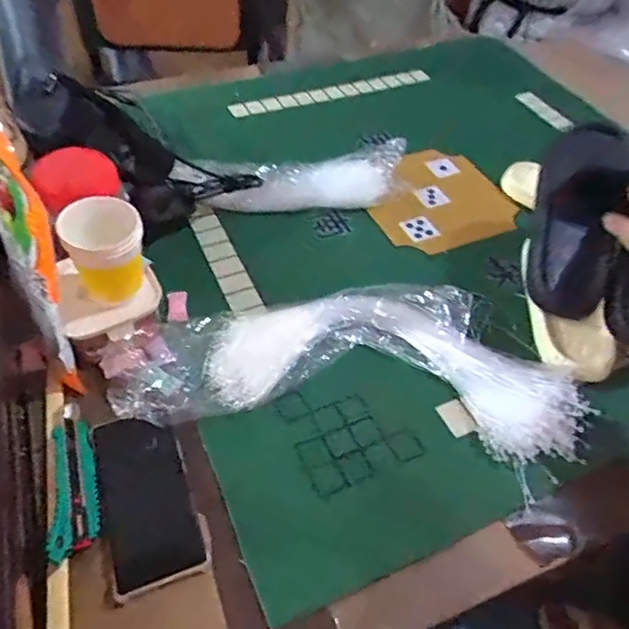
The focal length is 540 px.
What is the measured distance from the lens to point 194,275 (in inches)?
27.06

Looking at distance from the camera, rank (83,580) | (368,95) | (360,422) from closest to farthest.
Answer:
(83,580)
(360,422)
(368,95)

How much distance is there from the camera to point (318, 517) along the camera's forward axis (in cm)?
56.5

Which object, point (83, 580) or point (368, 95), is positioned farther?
point (368, 95)

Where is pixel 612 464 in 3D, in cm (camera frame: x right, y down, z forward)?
(29.4, 14.8, 53.4)

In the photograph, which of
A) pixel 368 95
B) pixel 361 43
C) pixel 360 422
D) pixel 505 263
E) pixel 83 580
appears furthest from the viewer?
pixel 361 43

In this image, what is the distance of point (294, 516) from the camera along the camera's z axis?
563mm

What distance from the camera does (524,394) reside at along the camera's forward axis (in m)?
0.541

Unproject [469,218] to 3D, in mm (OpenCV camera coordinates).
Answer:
(225, -139, 787)

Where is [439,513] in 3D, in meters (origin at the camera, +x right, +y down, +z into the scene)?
(0.127, 0.203, 0.553)

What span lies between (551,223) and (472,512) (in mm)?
327

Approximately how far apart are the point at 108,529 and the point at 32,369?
0.243 m

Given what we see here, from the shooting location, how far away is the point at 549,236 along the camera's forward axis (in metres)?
0.608

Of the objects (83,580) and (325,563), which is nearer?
(83,580)

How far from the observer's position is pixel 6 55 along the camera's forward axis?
1.425 meters

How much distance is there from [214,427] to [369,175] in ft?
1.425

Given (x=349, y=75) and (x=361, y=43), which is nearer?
(x=349, y=75)

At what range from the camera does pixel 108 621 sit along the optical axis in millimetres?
423

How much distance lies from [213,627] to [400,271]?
0.467m

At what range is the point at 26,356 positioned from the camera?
585mm

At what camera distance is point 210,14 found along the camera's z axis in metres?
1.406

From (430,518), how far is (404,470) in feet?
0.197

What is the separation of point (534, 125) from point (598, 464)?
70.3cm
